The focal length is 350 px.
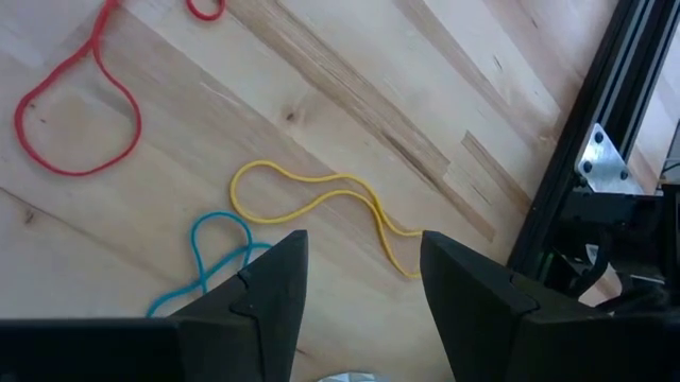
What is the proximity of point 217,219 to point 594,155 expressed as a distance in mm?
299

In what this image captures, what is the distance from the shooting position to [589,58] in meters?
0.33

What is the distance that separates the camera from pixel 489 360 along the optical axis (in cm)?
7.0

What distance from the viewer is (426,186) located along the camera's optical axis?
233 mm

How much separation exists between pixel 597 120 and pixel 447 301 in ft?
1.00

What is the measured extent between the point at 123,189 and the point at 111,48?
61mm

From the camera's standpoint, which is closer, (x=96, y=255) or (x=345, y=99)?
(x=96, y=255)

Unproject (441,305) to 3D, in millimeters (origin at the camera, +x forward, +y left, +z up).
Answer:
(91, -27, -30)

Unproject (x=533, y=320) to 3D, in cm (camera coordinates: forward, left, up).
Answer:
(5.7, -3.2, -2.1)

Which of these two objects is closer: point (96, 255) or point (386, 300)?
point (96, 255)

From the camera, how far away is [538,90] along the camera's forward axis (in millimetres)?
289

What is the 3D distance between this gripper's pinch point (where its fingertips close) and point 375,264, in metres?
0.11

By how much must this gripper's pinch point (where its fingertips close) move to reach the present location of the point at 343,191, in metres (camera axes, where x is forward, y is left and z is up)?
(0.094, 0.007, 0.018)

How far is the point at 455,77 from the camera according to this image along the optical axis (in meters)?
0.24

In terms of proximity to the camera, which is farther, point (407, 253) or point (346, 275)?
point (407, 253)

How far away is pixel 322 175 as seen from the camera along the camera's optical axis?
0.20 meters

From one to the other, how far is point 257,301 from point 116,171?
0.12m

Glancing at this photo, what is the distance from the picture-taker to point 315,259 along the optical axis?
19.6cm

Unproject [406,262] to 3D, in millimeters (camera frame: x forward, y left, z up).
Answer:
(227, -45, -47)

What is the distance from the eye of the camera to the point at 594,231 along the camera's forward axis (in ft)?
0.81

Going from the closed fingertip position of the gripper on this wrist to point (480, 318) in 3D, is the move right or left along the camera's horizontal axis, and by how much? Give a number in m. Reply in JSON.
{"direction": "right", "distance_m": 0.019}

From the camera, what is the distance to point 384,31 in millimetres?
214

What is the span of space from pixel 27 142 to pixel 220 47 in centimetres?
9.0

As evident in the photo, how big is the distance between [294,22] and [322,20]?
17 mm

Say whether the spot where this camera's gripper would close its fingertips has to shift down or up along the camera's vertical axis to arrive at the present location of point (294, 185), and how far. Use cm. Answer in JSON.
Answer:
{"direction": "up", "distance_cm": 2.2}

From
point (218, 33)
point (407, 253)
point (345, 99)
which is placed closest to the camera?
point (218, 33)

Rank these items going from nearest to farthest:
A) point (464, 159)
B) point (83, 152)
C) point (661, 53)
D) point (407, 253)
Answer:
point (83, 152), point (407, 253), point (464, 159), point (661, 53)
